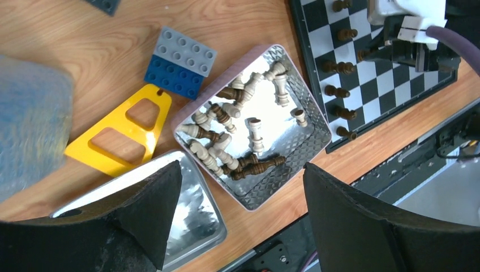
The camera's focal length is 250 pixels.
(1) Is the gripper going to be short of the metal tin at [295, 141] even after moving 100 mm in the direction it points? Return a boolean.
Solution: true
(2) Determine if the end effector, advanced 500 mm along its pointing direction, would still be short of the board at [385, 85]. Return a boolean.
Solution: false
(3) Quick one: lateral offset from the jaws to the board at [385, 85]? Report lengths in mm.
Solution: right 240 mm
